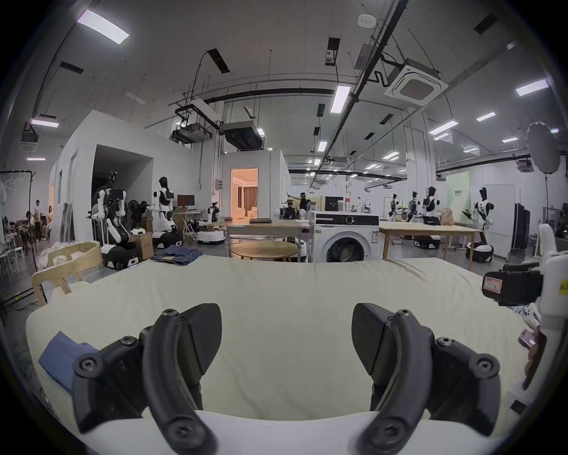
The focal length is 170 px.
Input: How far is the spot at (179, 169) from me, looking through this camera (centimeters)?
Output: 478.8 cm, roughly.
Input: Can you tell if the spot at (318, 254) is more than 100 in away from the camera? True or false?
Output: false
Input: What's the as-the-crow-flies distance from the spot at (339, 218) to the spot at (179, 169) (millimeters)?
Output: Close to 5609 mm.
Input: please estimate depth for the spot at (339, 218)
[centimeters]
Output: That's 136.5 cm.
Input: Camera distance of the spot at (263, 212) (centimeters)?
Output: I'd estimate 647.1 cm.
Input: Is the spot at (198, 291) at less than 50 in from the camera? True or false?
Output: true
